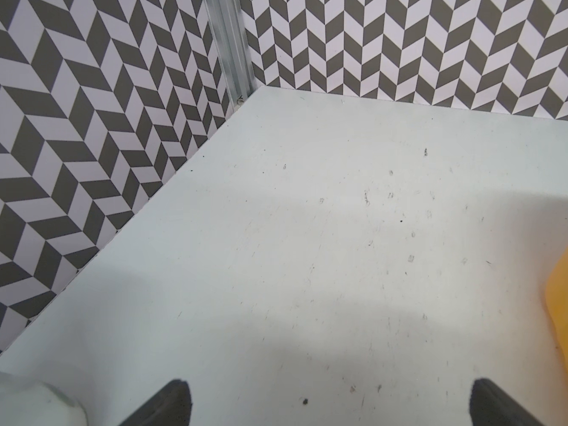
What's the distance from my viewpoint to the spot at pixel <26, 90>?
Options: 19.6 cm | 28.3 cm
28.3 cm

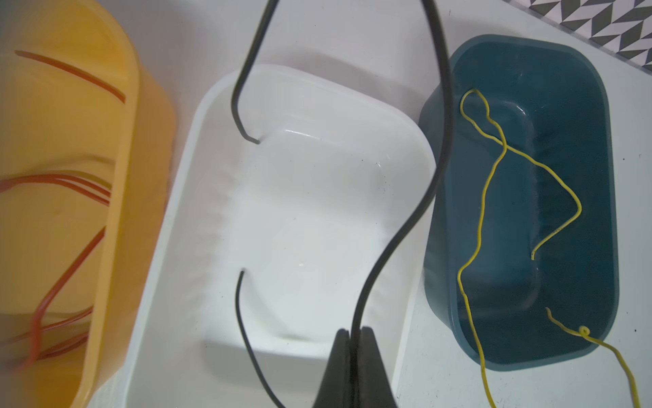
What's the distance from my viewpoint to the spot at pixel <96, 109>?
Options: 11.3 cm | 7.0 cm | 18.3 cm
18.3 cm

